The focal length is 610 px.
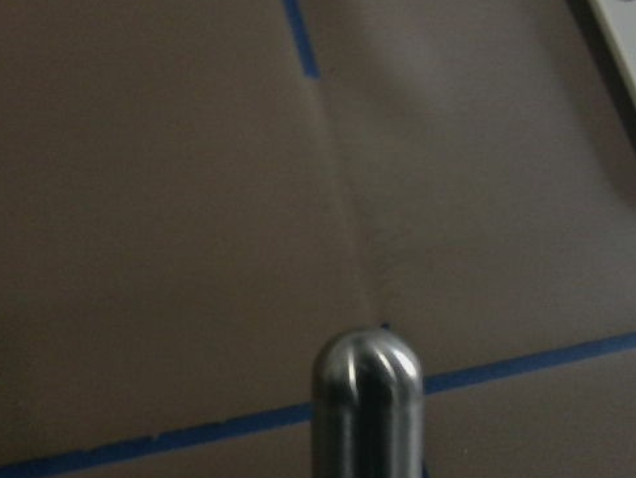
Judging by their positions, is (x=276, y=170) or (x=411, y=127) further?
(x=411, y=127)

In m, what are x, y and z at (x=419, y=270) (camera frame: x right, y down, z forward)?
(0.062, 0.019, 0.370)

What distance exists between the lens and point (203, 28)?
393 mm

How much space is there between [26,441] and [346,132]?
0.814 feet

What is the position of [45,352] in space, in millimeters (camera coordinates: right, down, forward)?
(-141, 59, 315)

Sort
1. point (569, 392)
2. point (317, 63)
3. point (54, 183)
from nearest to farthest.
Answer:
point (54, 183) < point (569, 392) < point (317, 63)

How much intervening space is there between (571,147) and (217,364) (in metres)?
0.282

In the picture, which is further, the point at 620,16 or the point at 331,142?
the point at 620,16

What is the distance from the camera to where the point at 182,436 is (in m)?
0.315

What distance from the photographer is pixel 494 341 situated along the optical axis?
366 mm

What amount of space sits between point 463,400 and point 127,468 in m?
0.186

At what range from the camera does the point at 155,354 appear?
1.071 ft

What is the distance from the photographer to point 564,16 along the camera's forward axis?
45.4cm

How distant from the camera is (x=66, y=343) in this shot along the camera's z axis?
318 millimetres

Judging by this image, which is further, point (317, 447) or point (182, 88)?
point (182, 88)

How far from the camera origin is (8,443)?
0.974ft

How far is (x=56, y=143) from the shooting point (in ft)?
1.152

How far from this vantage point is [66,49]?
1.217 ft

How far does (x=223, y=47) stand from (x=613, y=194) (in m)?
0.282

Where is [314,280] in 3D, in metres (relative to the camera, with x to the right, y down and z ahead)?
(-0.002, 0.024, 0.354)

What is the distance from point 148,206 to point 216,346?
0.293 feet

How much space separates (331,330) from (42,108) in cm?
21.3

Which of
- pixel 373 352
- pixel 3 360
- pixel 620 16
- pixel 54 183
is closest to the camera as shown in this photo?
pixel 373 352
